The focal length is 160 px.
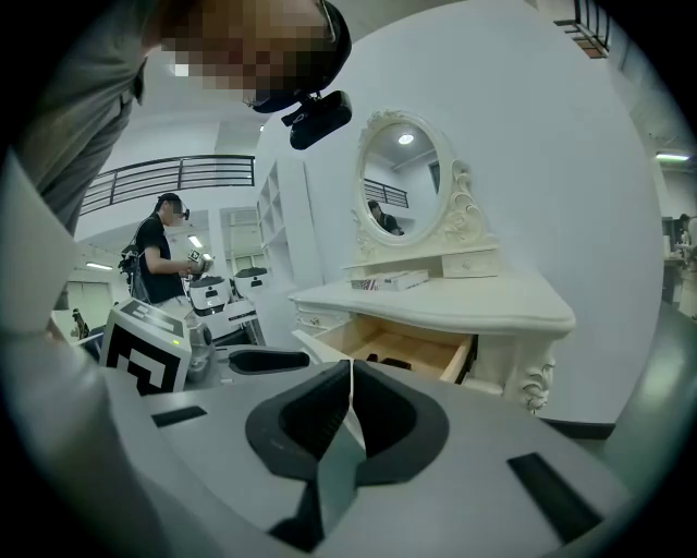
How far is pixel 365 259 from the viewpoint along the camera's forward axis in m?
0.937

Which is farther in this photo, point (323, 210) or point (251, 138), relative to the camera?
point (251, 138)

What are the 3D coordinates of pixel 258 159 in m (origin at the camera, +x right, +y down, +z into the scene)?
(-1.886, -2.431, 2.670)

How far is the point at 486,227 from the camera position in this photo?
47.2cm

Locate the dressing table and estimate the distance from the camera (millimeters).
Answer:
(491,301), 236 millimeters

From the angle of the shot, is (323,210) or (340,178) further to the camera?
(323,210)

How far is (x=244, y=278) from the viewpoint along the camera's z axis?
7.253ft

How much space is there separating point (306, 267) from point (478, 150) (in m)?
1.302

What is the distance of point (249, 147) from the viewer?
3104 mm

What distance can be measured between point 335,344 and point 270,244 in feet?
5.550

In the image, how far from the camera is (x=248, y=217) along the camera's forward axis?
3442 millimetres

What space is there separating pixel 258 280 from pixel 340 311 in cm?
225.7

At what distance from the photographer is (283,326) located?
119.2 cm

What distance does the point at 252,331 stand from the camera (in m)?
1.989

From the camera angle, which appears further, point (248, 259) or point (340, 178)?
point (248, 259)

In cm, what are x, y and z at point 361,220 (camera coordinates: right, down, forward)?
(5.6, -33.0, 90.5)

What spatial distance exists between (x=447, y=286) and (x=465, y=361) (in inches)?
9.06

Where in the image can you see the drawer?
(419, 352)

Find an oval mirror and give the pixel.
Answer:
(405, 176)

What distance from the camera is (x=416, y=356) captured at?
1.178 feet
